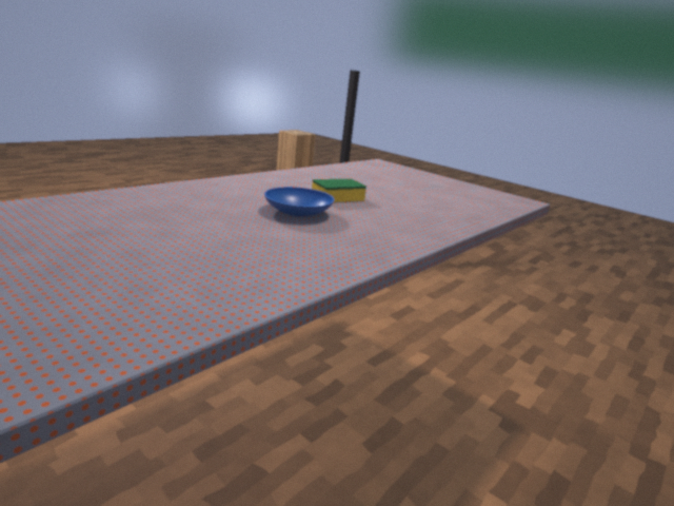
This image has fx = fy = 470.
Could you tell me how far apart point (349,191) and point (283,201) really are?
16.0cm
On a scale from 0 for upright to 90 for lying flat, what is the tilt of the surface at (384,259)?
90 deg
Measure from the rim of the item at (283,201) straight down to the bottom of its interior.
3.2cm
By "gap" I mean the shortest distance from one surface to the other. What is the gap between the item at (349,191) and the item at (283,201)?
3.3cm
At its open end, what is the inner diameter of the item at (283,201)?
13.2cm
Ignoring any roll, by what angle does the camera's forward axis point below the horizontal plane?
22 deg
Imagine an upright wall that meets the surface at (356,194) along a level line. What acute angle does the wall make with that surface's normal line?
89 deg
